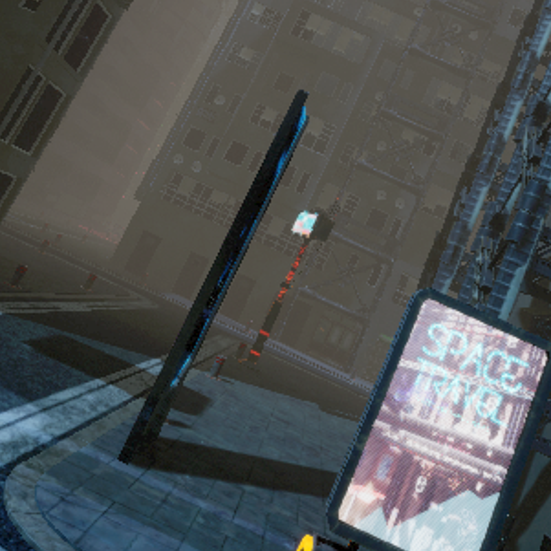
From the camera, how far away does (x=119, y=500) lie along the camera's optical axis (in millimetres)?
7105

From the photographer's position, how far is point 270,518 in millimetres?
8371

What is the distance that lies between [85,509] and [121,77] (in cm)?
5358

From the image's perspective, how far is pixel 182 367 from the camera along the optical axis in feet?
29.9

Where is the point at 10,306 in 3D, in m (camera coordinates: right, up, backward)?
(-5.77, -0.53, -14.17)

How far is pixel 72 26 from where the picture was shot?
17738 millimetres

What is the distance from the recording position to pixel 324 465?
39.9 feet

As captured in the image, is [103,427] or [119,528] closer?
[119,528]

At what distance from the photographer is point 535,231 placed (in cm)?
1074

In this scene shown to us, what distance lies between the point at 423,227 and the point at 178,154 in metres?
15.6

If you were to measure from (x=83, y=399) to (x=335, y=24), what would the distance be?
29.8 m

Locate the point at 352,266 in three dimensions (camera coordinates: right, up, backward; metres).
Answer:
(4.48, 0.68, -33.06)

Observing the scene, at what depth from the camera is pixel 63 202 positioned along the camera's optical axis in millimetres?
57029

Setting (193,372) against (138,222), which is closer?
(193,372)

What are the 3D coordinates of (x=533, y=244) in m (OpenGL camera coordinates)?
(4.96, 0.61, -10.72)

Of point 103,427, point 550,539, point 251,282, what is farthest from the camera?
point 251,282

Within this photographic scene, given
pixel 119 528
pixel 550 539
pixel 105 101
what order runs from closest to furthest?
pixel 119 528, pixel 550 539, pixel 105 101

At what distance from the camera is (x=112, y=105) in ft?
187

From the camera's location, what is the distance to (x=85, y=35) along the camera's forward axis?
18.6 meters

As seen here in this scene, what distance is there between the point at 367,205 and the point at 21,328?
2463cm

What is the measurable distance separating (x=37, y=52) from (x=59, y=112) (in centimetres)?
277

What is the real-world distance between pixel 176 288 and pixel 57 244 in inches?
264

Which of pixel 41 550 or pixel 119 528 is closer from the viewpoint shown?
pixel 41 550
